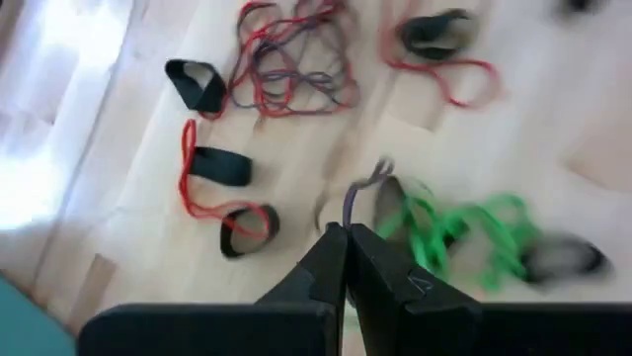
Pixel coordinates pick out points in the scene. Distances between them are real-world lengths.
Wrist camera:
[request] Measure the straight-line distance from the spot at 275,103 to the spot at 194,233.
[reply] 125 mm
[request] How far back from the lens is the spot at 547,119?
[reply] 224 mm
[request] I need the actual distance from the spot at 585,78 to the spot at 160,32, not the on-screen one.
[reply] 328 mm
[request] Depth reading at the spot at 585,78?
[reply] 221 mm
